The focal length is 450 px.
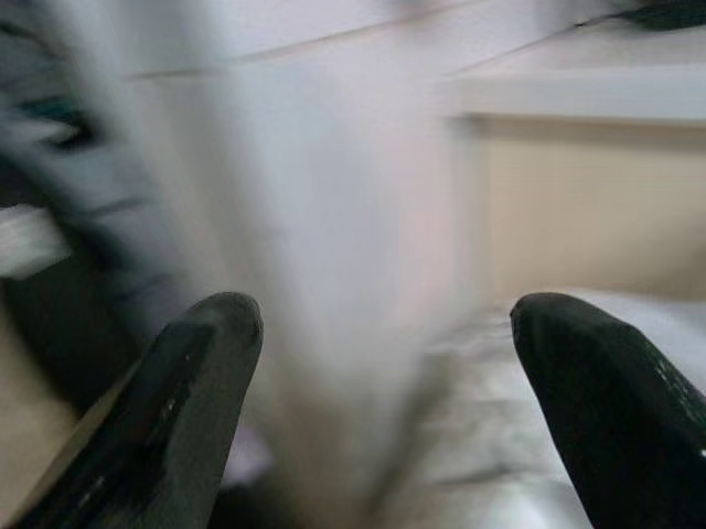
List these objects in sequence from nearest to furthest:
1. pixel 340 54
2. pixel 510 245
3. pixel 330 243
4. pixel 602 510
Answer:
1. pixel 602 510
2. pixel 340 54
3. pixel 330 243
4. pixel 510 245

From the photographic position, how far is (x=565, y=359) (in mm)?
81

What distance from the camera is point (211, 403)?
7.2 centimetres

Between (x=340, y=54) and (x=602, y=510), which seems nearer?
(x=602, y=510)

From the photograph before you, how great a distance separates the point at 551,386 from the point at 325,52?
0.26 m

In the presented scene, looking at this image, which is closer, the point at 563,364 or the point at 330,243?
the point at 563,364

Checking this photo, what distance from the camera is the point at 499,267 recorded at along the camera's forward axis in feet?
1.70

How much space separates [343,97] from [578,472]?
26.7cm

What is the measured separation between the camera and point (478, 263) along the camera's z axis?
482mm

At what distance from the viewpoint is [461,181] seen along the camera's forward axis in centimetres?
41.5

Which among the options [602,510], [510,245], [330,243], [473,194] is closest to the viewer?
[602,510]

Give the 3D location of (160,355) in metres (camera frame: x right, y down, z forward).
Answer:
(-0.030, 0.014, 0.069)

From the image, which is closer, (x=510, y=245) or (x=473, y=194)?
(x=473, y=194)

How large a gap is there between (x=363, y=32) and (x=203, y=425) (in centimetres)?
27.8

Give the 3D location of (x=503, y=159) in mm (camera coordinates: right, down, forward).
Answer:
(150, -108, 452)

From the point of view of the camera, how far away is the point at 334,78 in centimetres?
29.1

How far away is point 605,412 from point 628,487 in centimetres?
1.1

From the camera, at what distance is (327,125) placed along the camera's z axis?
12.06 inches

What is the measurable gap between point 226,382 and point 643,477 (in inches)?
2.60

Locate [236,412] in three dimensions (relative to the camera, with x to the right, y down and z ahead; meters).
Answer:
(-0.024, 0.029, 0.089)

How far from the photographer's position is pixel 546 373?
8.9 centimetres

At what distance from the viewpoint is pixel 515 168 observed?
47.2cm
